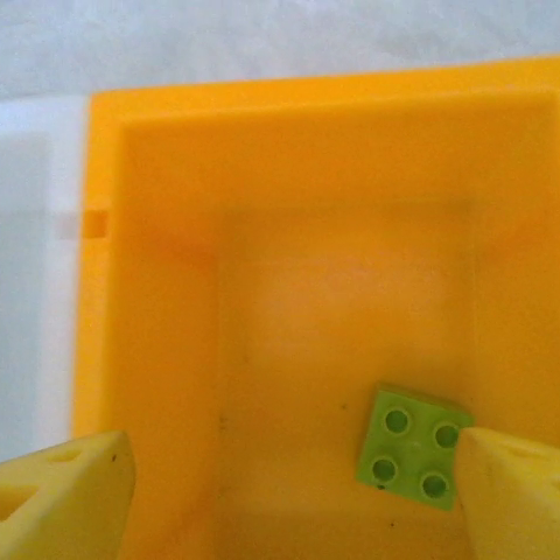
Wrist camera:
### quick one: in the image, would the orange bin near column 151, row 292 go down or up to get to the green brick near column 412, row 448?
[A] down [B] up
A

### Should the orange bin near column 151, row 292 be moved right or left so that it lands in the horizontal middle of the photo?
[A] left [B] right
B

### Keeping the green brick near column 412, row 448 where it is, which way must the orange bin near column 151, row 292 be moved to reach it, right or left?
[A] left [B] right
B

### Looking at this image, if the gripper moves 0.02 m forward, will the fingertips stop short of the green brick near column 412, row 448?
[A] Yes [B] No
A

